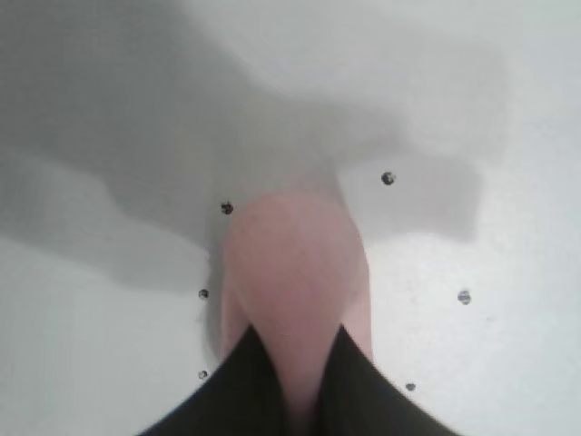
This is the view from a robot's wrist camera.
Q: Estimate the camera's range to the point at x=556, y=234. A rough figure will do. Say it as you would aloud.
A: fourteen centimetres
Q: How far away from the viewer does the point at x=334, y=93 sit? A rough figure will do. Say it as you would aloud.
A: thirteen centimetres
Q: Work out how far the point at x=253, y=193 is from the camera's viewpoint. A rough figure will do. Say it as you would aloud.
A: fourteen centimetres
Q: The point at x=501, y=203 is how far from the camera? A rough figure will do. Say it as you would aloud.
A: fourteen centimetres
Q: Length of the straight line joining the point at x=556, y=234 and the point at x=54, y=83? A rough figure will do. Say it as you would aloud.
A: fifteen centimetres
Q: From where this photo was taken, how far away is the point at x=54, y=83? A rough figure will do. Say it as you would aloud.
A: thirteen centimetres
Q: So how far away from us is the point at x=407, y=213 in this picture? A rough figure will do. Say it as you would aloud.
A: fourteen centimetres
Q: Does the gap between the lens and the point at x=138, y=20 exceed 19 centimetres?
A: no
